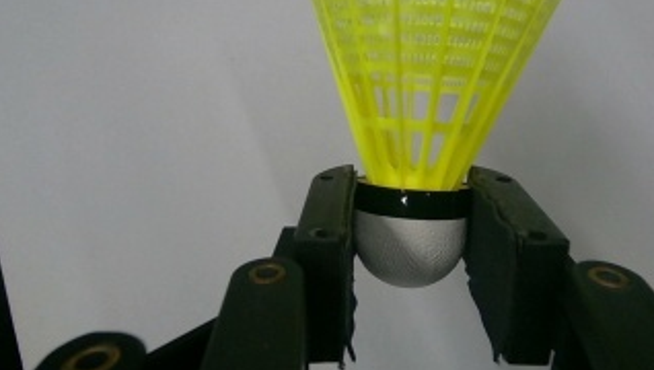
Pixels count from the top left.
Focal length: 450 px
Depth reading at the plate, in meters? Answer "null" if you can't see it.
null
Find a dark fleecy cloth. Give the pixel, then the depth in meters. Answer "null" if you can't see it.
null
Guess how far the cork is from the lens. Answer in meters. Answer "null" if you can't see it.
0.088 m, roughly.
